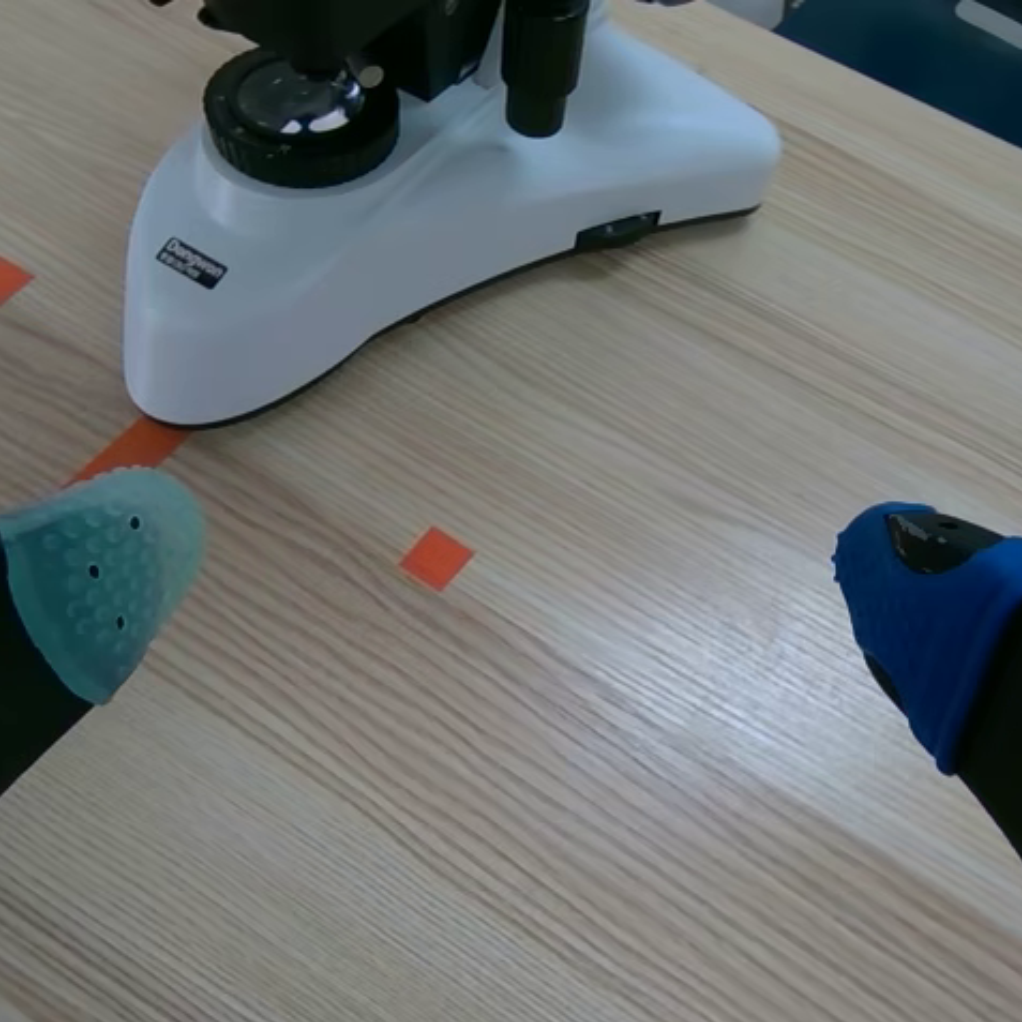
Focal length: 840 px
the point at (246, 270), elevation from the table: 6 centimeters
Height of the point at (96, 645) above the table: 18 centimeters
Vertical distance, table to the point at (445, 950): 0 centimeters
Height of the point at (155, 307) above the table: 5 centimeters
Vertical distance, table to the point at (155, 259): 5 centimeters
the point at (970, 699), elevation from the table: 19 centimeters
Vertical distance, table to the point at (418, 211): 6 centimeters
